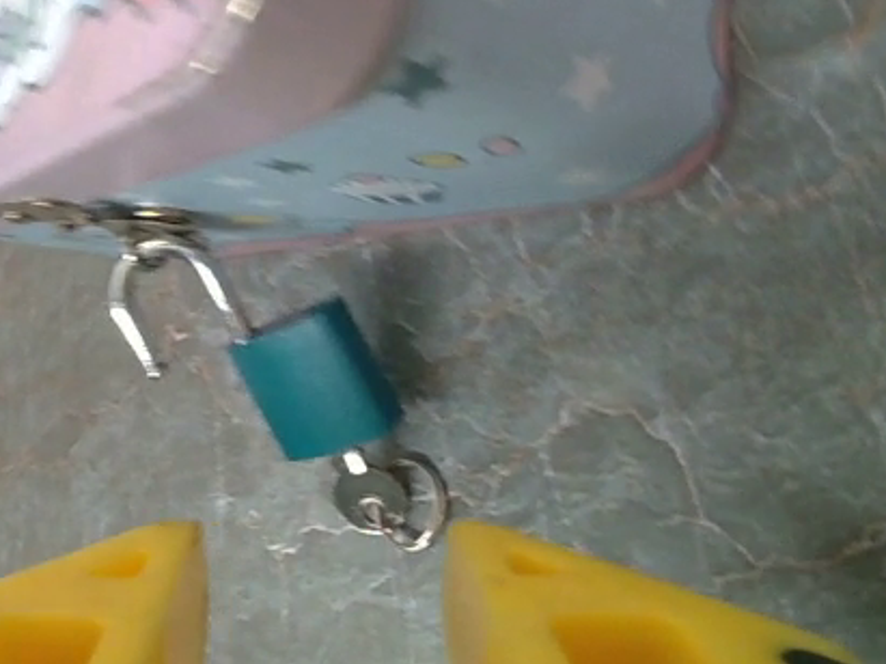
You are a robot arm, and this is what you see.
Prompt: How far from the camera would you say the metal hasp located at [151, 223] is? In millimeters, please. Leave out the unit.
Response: 145

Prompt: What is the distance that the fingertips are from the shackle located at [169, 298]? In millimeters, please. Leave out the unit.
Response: 153

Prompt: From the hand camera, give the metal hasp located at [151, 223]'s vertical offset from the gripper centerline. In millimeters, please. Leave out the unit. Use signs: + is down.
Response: -12

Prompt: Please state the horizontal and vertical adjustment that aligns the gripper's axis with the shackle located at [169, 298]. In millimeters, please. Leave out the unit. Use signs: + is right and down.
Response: [-44, 46]

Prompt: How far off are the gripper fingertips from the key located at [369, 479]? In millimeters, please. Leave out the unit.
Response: 56

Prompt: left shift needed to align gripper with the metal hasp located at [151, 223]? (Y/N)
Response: Y.

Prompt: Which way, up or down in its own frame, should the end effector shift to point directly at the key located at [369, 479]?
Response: down

